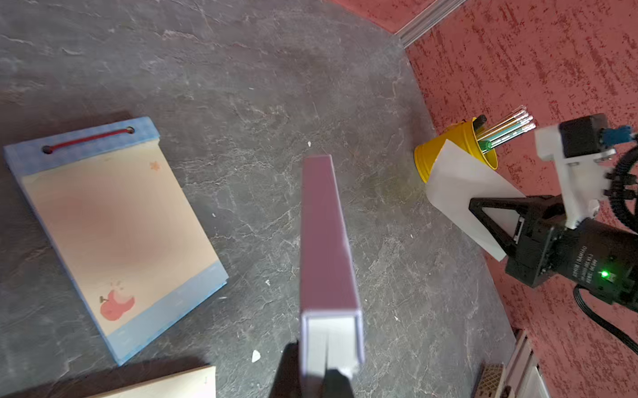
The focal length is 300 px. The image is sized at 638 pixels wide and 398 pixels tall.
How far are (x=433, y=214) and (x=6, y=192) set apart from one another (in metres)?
0.58

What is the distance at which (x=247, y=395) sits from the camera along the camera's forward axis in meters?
0.25

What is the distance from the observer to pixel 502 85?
2.262 ft

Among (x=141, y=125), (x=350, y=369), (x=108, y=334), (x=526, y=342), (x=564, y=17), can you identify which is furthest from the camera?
(x=526, y=342)

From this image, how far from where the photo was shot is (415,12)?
0.75 meters

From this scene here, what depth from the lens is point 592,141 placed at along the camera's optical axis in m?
0.26

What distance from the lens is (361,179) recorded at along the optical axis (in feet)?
1.50

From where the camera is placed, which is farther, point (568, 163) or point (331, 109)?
point (331, 109)

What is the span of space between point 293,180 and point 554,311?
2.181 ft

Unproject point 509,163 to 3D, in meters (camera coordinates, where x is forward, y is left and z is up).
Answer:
(0.697, -0.428, 0.077)

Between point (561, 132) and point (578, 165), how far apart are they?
31 mm

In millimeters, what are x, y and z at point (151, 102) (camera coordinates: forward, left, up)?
(268, 153, 83)

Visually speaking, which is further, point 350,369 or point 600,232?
point 600,232

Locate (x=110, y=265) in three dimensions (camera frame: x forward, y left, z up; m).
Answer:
(0.207, 0.145, -0.043)

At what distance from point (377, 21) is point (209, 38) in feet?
1.75

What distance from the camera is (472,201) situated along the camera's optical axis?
372mm

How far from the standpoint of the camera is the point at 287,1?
1.535 ft

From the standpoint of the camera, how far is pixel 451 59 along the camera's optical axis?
756 mm

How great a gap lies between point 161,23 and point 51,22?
0.308 ft

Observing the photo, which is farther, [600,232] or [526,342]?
[526,342]

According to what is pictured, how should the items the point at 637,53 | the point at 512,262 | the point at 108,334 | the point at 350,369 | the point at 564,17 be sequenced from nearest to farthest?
the point at 350,369
the point at 108,334
the point at 512,262
the point at 637,53
the point at 564,17

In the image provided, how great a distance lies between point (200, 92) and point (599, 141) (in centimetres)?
36.5

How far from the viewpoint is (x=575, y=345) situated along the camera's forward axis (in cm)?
65.9
